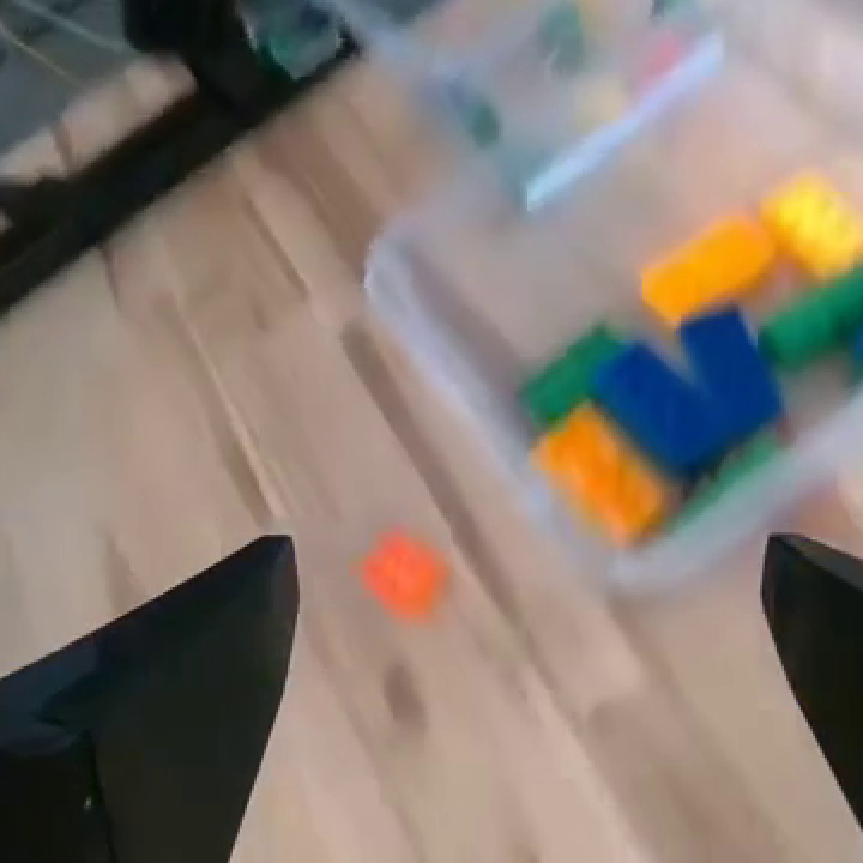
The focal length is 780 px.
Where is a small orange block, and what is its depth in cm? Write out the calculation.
Position in the image: (612, 487)
Endpoints: (556, 427), (650, 526)
Size in the image = √((650 − 556)² + (526 − 427)²) = 137 px
Physical size ≈ 7.0 cm
Distance from the camera = focal length × physical size ÷ size in the image = 780 × 7.0 ÷ 137 = 39.9 cm
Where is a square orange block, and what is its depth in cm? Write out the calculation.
Position in the image: (825, 236)
Endpoints: (791, 258), (849, 204)
Size in the image = √((849 − 791)² + (258 − 204)²) = 79 px
Physical size ≈ 4.1 cm
Distance from the camera = focal length × physical size ÷ size in the image = 780 × 4.1 ÷ 79 = 40.5 cm
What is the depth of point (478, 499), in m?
0.428
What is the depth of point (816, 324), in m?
0.377
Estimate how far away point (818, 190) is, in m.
0.416
